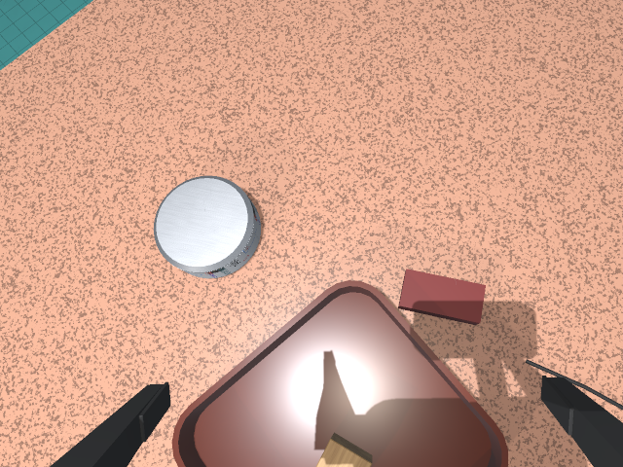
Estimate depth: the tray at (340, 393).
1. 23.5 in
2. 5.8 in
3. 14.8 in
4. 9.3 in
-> 3. 14.8 in
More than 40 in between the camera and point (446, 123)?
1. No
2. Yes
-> 1. No
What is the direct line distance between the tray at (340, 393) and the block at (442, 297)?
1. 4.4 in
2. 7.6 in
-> 1. 4.4 in
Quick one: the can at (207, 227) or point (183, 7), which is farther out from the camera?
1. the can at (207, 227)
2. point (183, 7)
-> 2. point (183, 7)
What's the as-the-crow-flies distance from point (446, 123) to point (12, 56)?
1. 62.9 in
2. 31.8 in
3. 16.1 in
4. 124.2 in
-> 1. 62.9 in
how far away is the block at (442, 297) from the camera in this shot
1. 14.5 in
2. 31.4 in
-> 1. 14.5 in
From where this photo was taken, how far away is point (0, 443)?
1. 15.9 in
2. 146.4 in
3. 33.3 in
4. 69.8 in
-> 1. 15.9 in
